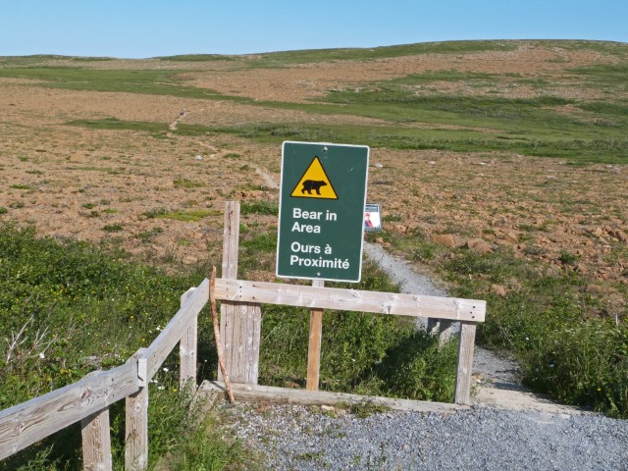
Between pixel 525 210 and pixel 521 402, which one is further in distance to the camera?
pixel 525 210

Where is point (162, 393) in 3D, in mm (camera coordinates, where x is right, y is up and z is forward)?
(-1077, -1126, 5391)

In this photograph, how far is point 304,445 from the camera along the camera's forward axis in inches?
215

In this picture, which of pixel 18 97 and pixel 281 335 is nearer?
pixel 281 335

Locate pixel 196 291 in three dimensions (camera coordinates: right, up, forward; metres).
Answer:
(-0.96, -0.46, 6.20)

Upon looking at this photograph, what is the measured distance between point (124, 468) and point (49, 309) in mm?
3590

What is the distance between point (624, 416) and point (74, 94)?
67.7m

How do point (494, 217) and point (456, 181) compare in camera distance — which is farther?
point (456, 181)

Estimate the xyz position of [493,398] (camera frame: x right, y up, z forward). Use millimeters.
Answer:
(1609, -1468, 6820)

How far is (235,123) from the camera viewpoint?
5131 cm

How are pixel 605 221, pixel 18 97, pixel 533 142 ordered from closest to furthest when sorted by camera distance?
pixel 605 221 → pixel 533 142 → pixel 18 97

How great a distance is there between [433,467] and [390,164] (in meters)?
28.1

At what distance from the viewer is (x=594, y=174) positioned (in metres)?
32.0

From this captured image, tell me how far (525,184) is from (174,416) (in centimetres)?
2411

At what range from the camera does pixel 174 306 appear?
28.8 ft

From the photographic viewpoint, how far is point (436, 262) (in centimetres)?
1420

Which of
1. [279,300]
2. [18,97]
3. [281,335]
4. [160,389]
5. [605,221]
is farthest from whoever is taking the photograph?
[18,97]

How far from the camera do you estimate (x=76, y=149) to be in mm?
33469

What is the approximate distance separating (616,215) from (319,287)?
53.7ft

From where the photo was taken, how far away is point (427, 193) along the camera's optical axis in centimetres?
2380

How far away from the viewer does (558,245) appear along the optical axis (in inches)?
640

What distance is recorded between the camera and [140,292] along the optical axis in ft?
30.8

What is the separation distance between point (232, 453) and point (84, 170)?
22.8 meters
